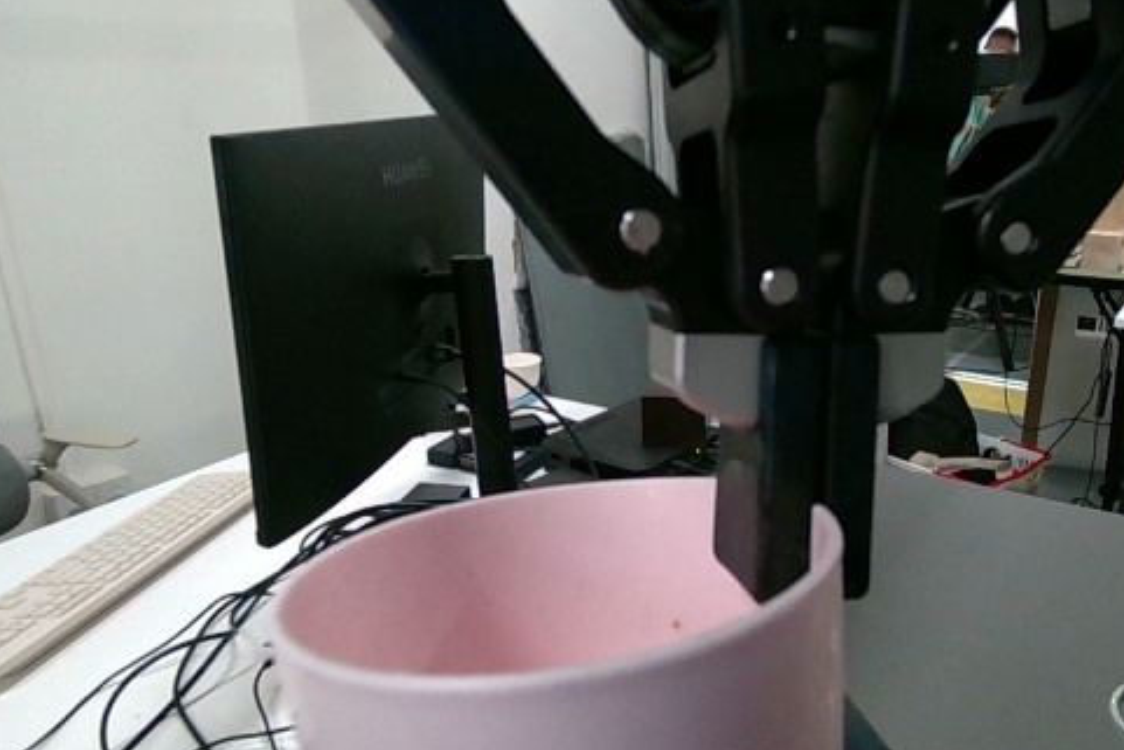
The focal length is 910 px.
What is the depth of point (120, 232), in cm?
216.1
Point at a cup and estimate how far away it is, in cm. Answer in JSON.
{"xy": [573, 746], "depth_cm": 8.8}
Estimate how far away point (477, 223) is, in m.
1.078
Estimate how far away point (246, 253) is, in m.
0.649
